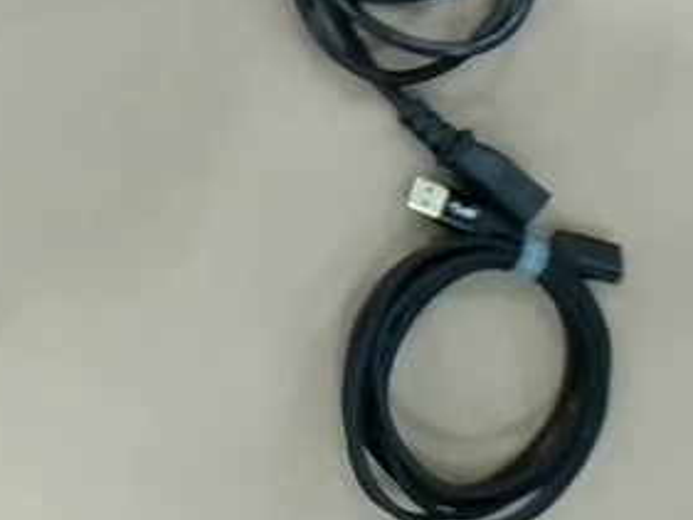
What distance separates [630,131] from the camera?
36.8 centimetres

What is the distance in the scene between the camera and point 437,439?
1.184 feet

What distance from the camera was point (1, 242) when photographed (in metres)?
0.31

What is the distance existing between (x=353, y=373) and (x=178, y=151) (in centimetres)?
10.3

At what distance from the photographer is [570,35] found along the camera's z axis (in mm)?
355

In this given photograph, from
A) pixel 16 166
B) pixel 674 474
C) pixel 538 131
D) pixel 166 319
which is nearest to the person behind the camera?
pixel 16 166

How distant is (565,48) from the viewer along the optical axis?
1.165 ft

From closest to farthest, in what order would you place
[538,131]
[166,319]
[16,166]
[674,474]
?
[16,166], [166,319], [538,131], [674,474]

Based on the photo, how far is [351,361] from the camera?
1.068ft

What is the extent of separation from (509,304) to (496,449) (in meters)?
0.06

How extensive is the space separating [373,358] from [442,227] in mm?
60

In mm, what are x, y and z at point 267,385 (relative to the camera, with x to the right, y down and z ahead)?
(-30, 48, 339)

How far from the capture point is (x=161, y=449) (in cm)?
33.2

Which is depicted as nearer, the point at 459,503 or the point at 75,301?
the point at 75,301

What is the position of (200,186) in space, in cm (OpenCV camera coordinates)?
(-5.3, -2.7, 32.4)

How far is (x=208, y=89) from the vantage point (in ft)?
1.05

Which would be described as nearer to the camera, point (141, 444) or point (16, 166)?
point (16, 166)

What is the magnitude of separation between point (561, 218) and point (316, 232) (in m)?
0.10

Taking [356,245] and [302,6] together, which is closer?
[302,6]

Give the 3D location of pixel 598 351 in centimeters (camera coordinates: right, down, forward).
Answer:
(10.2, 3.6, 35.3)

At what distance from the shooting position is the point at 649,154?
0.37m

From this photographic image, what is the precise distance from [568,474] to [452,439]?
51 mm

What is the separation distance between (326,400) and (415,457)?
4.1cm
